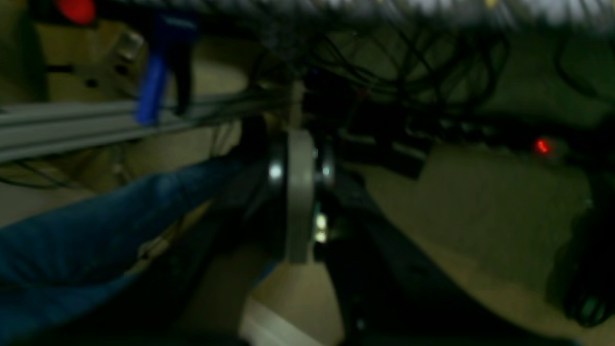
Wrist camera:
- Let me check the distance from the spot at (x=345, y=51) to the spot at (x=454, y=166). Report lengths in centimeters.
- 45.8 centimeters.
- What is the depth value of the spot at (x=515, y=252), in centimeters?
- 84.6 centimeters.
- Find the distance between the spot at (x=513, y=274) and the camera. Report lengths in centimeters.
- 85.5 centimeters.
